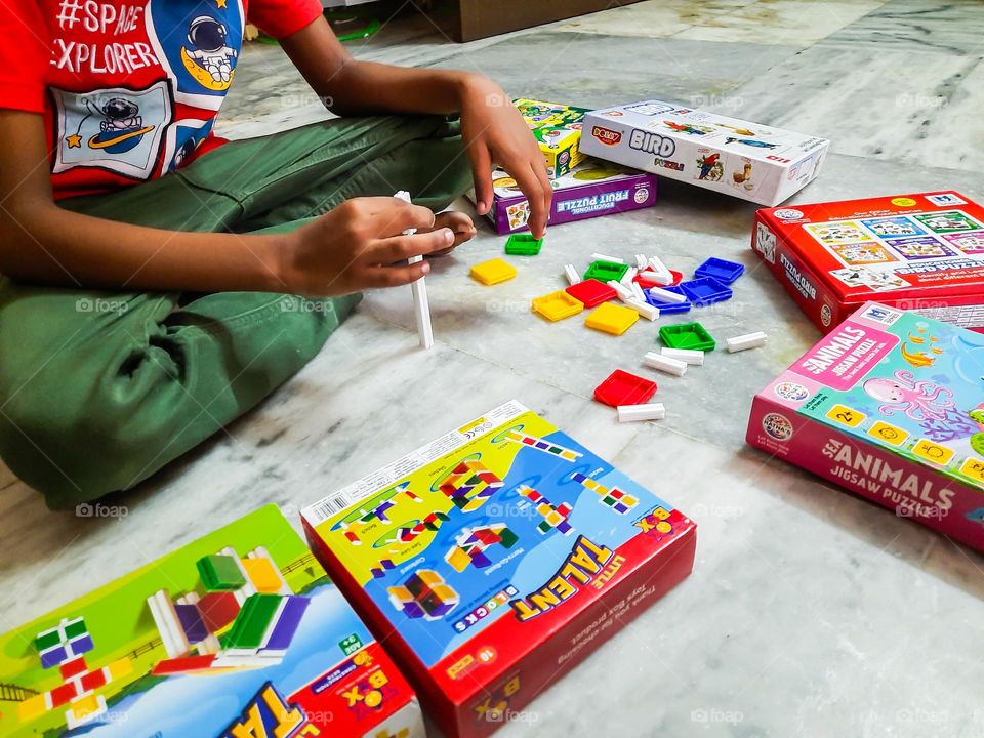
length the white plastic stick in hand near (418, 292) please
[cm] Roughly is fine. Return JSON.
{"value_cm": 12}
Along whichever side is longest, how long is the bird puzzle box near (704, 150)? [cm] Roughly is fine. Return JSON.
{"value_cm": 23}
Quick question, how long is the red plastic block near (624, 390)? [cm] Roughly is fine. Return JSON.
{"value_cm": 4}
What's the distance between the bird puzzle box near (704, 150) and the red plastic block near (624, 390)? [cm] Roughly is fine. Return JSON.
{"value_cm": 31}
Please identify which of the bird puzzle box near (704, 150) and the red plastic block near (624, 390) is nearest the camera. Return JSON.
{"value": "red plastic block"}
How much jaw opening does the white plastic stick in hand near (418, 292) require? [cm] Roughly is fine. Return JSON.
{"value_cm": 1}
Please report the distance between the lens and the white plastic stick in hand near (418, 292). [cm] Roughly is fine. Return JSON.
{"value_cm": 75}
